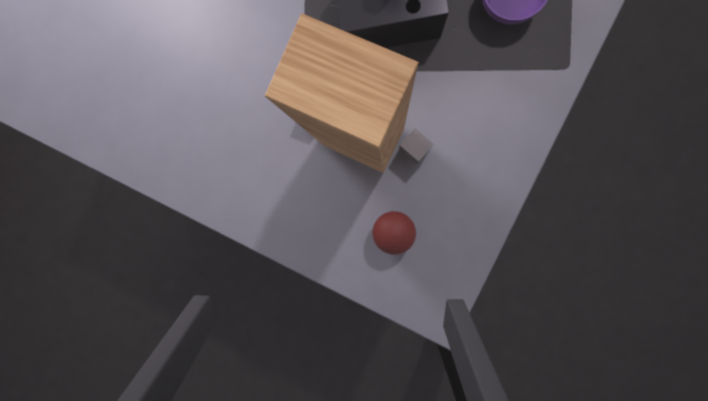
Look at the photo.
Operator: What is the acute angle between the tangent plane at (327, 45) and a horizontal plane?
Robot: Approx. 0°
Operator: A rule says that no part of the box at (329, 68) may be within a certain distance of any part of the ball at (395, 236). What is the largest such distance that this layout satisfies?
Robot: Approx. 5.3 cm
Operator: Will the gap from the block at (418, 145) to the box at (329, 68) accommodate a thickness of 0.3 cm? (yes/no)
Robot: Yes
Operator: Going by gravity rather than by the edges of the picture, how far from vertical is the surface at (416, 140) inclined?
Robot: Approx. 90°
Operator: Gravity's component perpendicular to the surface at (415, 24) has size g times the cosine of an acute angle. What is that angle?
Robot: Approx. 90°
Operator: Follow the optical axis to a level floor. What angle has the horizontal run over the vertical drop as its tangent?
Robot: Approx. 6°
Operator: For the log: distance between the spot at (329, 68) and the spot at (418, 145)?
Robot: Approx. 20.5 cm
